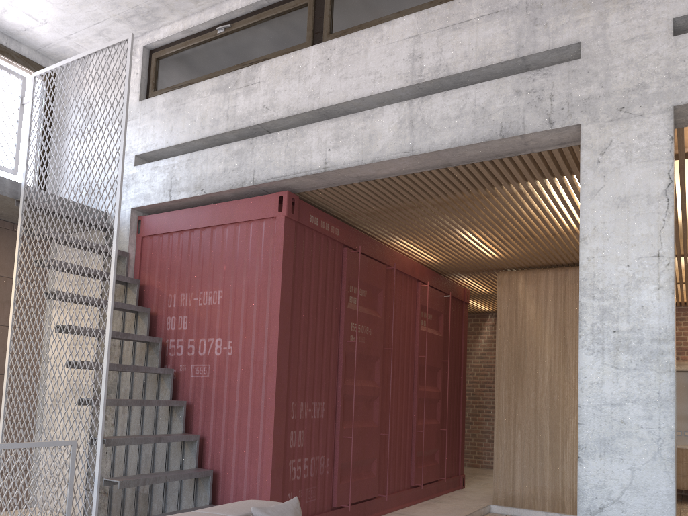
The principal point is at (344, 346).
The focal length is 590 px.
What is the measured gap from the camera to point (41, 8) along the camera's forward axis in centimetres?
583

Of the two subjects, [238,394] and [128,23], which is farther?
[128,23]

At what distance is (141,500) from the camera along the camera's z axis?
556 cm

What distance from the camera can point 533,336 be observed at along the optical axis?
25.2 feet

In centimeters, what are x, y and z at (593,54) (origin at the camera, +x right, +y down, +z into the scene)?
(162, -189, 382)

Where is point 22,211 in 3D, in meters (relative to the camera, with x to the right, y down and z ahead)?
(-2.87, -1.20, 5.25)

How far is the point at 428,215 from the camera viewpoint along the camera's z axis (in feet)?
19.3

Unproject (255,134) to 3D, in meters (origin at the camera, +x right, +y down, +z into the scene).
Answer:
(-0.82, -1.97, 5.47)

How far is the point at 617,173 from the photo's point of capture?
12.1ft

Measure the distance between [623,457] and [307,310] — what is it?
117 inches

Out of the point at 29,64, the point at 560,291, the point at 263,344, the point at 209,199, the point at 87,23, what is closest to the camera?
the point at 263,344

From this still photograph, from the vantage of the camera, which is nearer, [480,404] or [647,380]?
[647,380]

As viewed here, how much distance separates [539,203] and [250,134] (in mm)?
2735

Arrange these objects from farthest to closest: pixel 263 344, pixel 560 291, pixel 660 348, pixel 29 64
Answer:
1. pixel 560 291
2. pixel 29 64
3. pixel 263 344
4. pixel 660 348

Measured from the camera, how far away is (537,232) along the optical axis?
629cm

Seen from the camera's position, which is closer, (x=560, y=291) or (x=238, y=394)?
(x=238, y=394)

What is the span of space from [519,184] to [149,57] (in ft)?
13.5

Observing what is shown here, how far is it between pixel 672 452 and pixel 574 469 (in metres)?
4.11

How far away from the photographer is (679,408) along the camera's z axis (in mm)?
9843

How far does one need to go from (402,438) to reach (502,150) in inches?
155

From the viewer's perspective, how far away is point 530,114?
13.1 ft

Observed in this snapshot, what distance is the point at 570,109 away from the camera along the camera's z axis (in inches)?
152

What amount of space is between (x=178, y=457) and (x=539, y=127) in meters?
4.02
